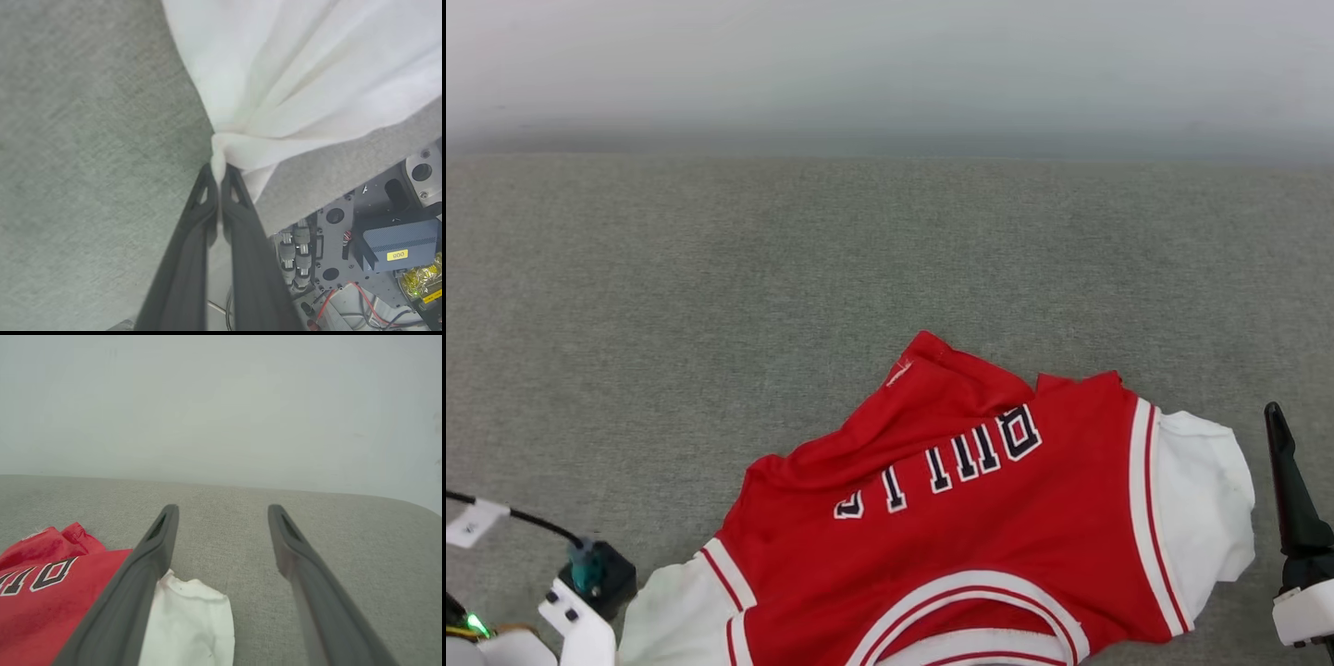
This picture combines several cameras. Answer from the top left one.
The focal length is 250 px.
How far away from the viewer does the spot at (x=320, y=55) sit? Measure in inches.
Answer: 3.2 in
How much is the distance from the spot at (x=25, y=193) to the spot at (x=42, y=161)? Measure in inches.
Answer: 0.8 in
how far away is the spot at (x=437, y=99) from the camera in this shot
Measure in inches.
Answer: 3.7 in
